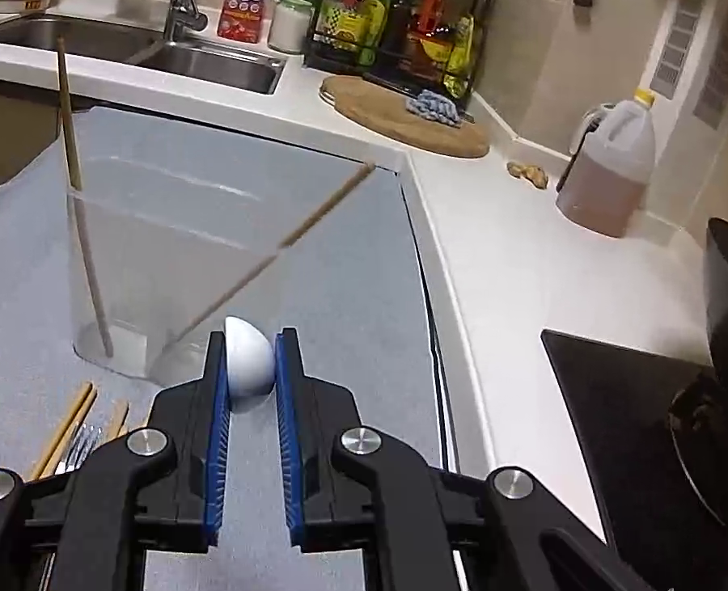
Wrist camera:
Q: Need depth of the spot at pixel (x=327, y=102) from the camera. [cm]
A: Around 86.5 cm.
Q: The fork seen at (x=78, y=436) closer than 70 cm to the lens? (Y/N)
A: Y
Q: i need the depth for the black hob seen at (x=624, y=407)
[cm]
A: It's 42.8 cm away.
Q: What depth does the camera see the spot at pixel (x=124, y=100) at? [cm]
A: Roughly 68.0 cm.
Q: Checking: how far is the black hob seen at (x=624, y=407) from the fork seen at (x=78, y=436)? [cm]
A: Roughly 46.6 cm.
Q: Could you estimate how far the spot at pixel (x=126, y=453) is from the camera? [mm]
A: Around 73 mm.
